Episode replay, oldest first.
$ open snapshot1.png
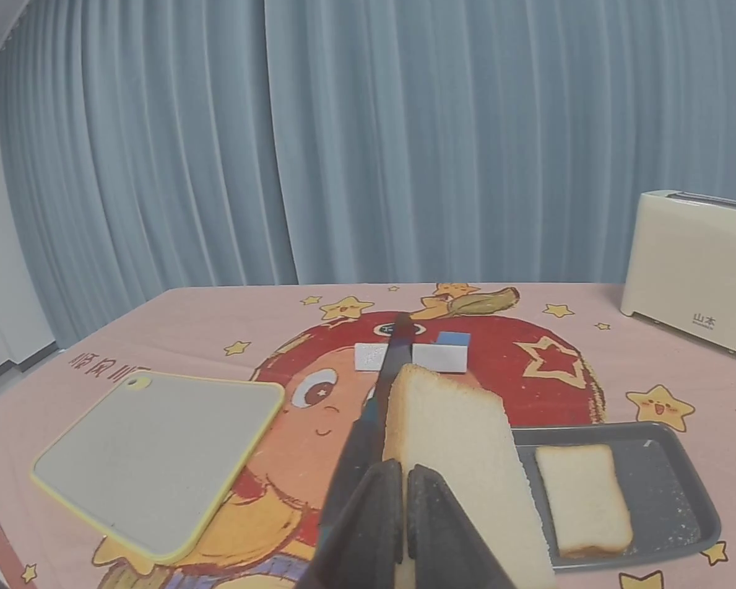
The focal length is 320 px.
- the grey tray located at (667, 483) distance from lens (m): 0.135
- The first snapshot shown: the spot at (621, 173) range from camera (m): 0.712
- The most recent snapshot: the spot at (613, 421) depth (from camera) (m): 0.202
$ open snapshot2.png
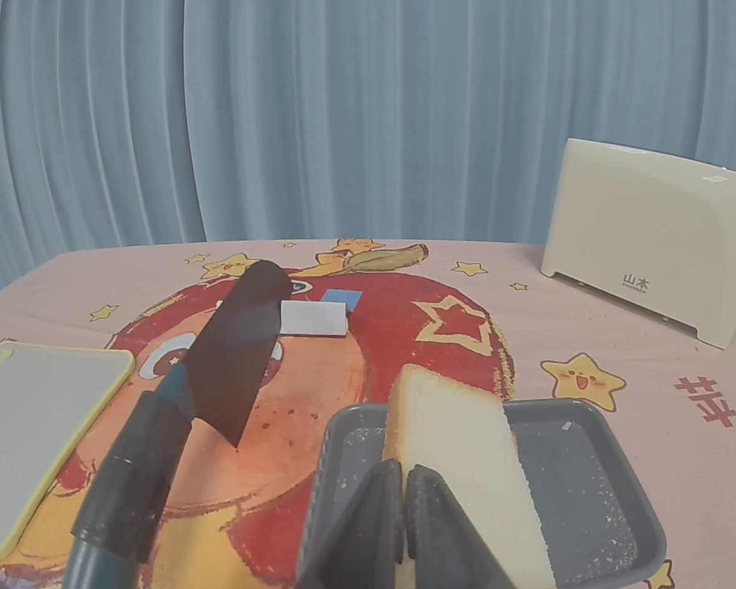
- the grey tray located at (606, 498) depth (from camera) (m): 0.112
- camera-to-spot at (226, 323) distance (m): 0.181
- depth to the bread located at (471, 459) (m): 0.093
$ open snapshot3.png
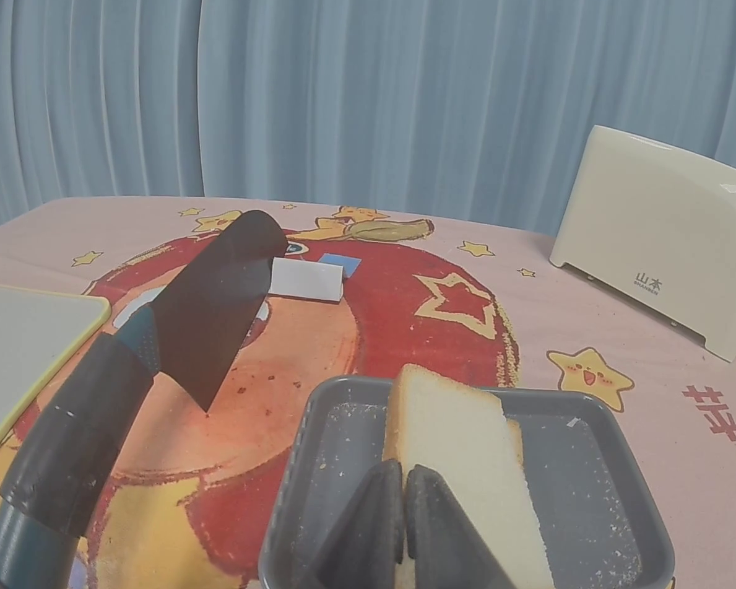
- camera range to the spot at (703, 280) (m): 0.189
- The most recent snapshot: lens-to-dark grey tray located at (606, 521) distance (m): 0.093
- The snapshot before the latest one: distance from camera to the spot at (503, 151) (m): 0.804
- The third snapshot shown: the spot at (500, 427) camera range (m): 0.108
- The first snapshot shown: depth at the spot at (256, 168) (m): 1.057
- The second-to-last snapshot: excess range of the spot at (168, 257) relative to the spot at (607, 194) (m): 0.217
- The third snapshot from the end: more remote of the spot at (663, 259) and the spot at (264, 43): spot at (264, 43)
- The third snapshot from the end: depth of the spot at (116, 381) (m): 0.376
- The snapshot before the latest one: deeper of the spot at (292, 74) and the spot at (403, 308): spot at (292, 74)
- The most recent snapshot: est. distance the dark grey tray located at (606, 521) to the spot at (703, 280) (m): 0.240
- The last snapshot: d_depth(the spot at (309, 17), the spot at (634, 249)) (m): 0.482
